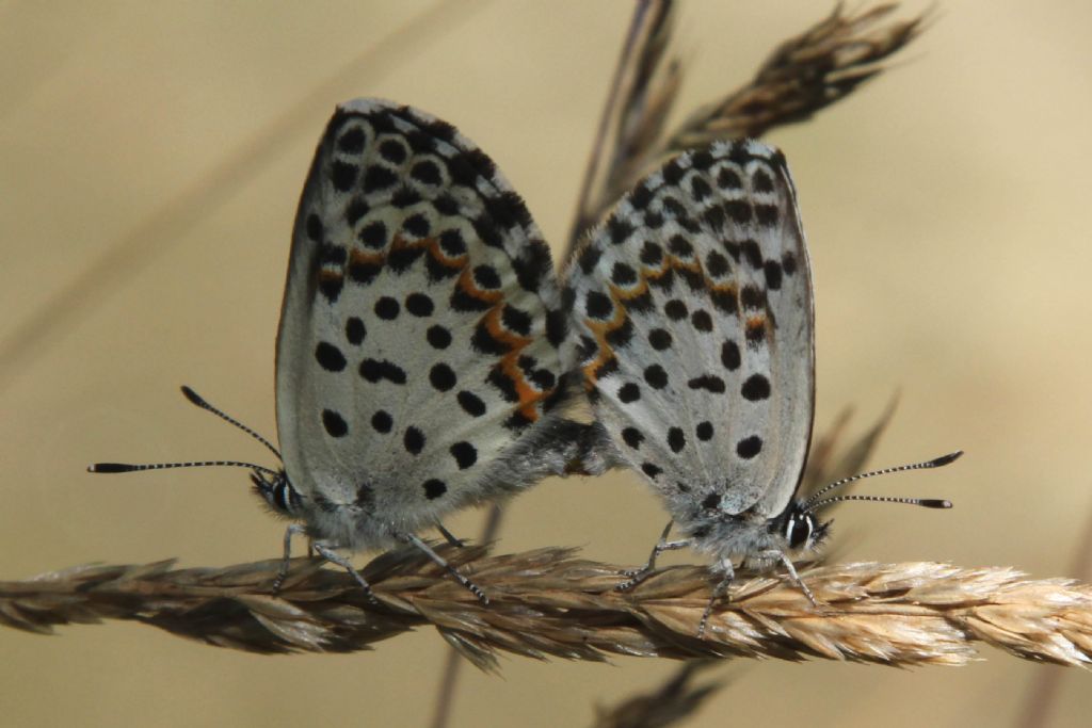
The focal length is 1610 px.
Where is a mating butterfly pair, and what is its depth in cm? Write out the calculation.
Location: (511, 349)
Endpoints: (92, 466), (950, 459)
Size in the image = sqrt((950 - 92)^2 + (466 - 459)^2) = 858 px
Real size ≈ 3.2 cm
Distance from the camera = focal length * real size / size in the image = 1610 * 3.2 / 858 = 6.0 cm
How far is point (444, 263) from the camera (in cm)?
5.9
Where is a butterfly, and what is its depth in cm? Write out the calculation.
Location: (411, 339)
Endpoints: (367, 588), (423, 112)
Size in the image = sqrt((423 - 367)^2 + (588 - 112)^2) = 479 px
Real size ≈ 1.8 cm
Distance from the camera = focal length * real size / size in the image = 1610 * 1.8 / 479 = 6.1 cm
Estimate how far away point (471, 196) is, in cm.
5.9
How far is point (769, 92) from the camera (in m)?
0.065
